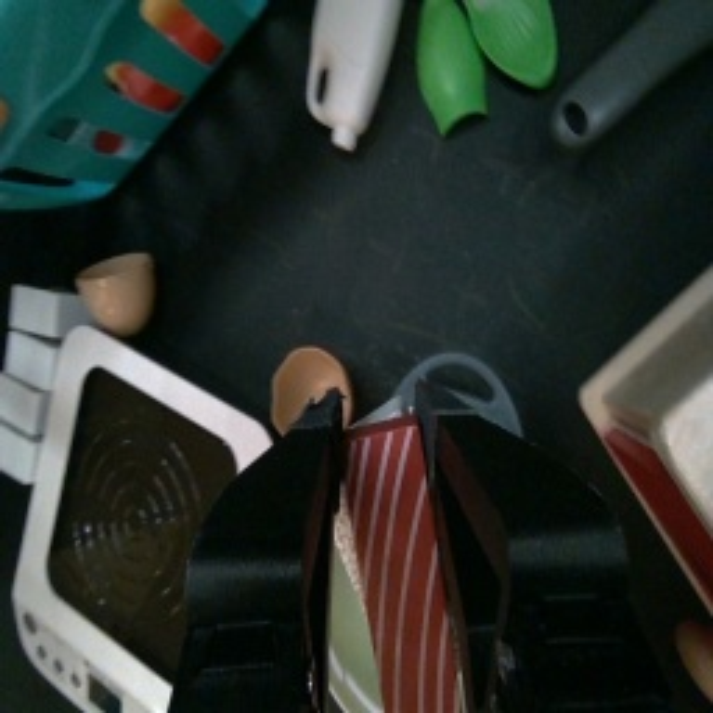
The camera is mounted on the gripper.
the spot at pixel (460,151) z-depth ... 233 mm
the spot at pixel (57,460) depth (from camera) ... 269 mm
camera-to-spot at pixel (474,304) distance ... 231 mm
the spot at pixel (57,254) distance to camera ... 306 mm
